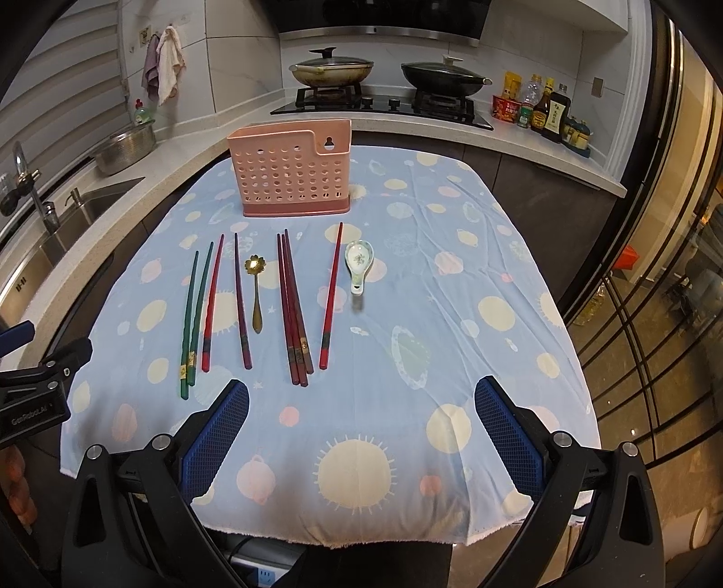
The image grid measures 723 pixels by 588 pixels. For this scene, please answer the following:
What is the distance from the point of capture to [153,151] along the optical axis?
652 millimetres

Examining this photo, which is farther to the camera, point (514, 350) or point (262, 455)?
point (514, 350)

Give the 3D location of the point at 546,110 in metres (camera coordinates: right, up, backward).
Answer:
(0.753, 0.795, -0.758)

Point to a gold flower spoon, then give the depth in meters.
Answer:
(255,289), 0.330 meters

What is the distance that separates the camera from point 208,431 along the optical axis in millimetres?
74

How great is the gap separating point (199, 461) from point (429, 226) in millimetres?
425

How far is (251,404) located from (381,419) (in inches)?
4.79

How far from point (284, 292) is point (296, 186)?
183 millimetres

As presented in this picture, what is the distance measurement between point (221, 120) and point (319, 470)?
40.50 inches

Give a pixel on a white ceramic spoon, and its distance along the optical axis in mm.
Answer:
(359, 264), 359 mm

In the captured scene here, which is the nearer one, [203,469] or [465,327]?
[203,469]

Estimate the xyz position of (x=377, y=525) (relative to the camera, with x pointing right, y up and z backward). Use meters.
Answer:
(0.012, -0.178, -0.174)

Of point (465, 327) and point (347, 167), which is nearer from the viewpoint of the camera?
point (465, 327)

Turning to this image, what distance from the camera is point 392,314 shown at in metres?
0.311

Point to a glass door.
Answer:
(655, 272)

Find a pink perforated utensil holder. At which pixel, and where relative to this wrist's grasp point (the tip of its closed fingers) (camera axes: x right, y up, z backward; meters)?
(294, 173), offset (-0.104, 0.231, -0.250)

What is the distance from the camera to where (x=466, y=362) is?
27.3cm

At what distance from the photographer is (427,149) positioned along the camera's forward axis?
73.3 cm

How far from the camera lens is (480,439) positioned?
8.63 inches

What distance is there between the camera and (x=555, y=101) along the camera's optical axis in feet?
2.232

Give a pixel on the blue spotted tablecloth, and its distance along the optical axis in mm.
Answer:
(451, 317), 310 mm

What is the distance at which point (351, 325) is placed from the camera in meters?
0.300
